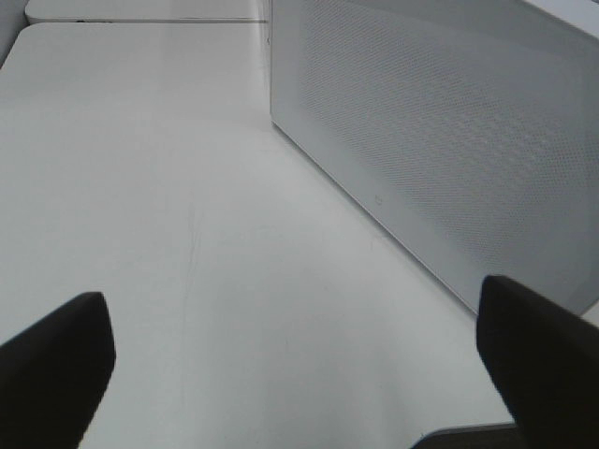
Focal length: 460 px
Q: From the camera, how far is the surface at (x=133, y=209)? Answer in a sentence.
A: It's 18.0 in away.
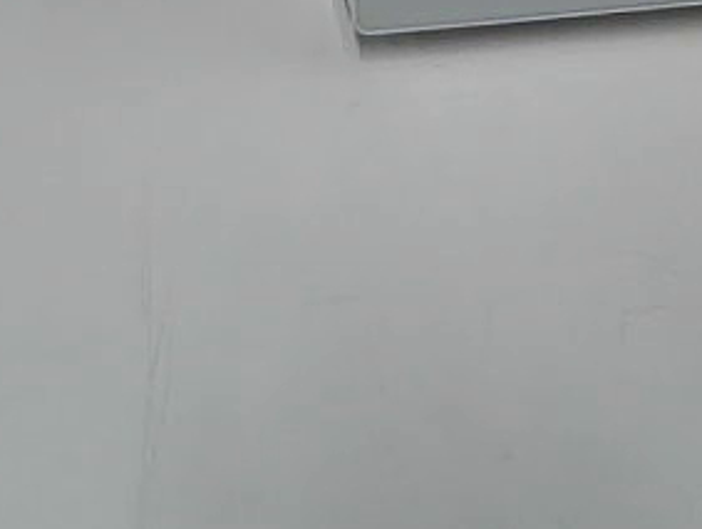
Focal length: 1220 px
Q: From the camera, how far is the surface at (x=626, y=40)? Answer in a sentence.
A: It's 21.2 in away.
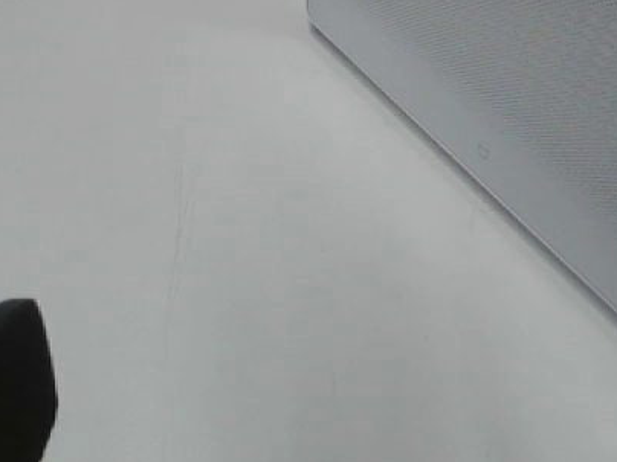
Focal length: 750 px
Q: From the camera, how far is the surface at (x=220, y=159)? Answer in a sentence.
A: It's 18.4 in away.
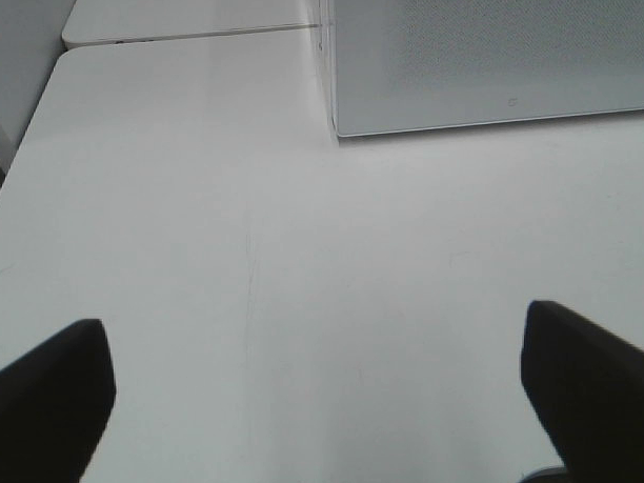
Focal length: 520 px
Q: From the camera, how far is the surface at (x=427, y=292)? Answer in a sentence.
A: It's 16.8 in away.
